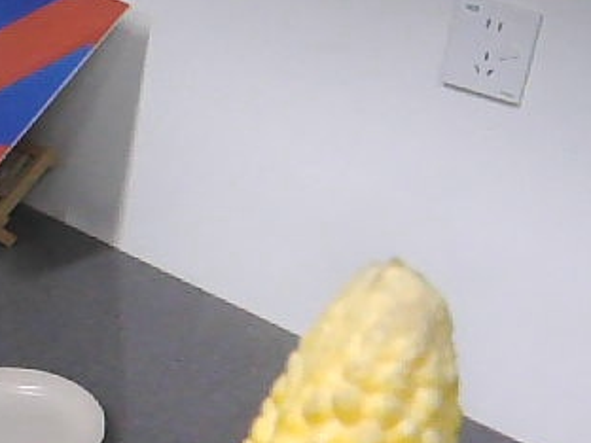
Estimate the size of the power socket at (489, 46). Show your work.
Actual span: about 8.6 cm
Edge pixels: (478, 93), (500, 3)
Span in the image = sqrt((500 - 478)^2 + (93 - 3)^2) = 93 px
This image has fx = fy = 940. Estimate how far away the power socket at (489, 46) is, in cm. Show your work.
Depth = focal length * actual span / span in the image = 940 * 8.6 / 93 = 86.9 cm
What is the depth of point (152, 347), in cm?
112.4
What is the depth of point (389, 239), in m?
1.074
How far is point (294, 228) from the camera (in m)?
1.143
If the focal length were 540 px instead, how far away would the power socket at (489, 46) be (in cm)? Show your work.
Depth = focal length * actual span / span in the image = 540 * 8.6 / 93 = 49.9 cm
